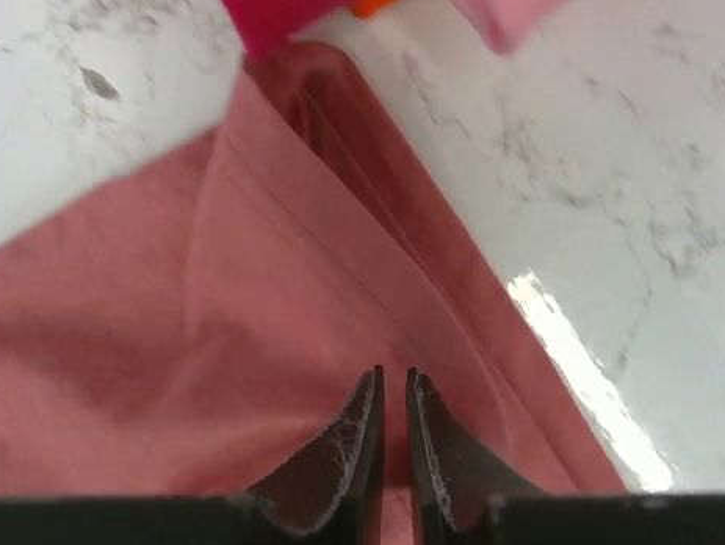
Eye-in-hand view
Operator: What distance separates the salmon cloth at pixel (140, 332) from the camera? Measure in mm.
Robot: approx. 193mm
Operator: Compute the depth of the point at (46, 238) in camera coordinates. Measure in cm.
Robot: approx. 18.6cm
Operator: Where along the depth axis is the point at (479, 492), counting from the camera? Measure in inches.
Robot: approx. 3.1in
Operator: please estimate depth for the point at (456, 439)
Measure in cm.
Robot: approx. 10.1cm
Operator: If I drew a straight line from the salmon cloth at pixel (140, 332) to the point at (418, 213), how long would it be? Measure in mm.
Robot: approx. 94mm
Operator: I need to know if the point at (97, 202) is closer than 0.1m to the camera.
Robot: no
